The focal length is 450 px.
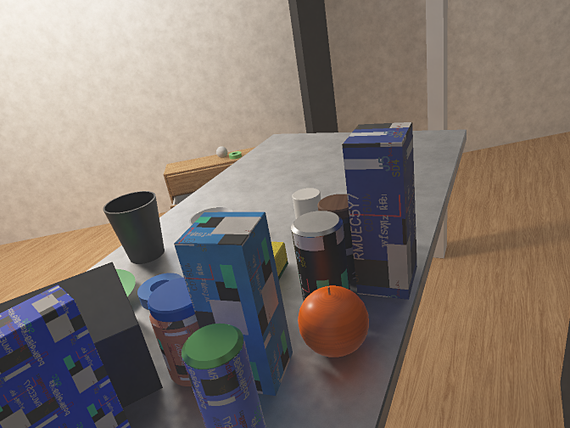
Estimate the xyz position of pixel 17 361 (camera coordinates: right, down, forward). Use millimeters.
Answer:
(-205, 113, 345)

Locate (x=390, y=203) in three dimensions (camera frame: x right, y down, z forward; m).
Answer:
(0.127, -0.013, 0.539)

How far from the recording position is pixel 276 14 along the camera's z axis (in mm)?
2702

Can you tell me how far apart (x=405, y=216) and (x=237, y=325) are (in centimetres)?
24.1

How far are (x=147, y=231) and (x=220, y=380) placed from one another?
457 mm

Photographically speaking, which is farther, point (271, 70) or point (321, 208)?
point (271, 70)

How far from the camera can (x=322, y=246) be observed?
54.8cm

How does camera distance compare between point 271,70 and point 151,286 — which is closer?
point 151,286

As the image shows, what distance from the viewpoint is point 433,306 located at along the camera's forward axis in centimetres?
182.1

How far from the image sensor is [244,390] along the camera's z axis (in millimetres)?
380

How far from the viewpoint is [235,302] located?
0.437 m

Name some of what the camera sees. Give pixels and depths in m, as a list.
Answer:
- cylinder (305, 200): 0.814 m
- can (320, 251): 0.551 m
- box (382, 207): 0.546 m
- cup (136, 225): 0.753 m

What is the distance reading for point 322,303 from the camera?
0.496 metres

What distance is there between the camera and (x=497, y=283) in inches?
74.30

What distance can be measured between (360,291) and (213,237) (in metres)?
0.272

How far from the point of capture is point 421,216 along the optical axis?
791 mm

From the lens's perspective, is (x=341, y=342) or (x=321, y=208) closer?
(x=341, y=342)

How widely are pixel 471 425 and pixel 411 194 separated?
106.0 cm
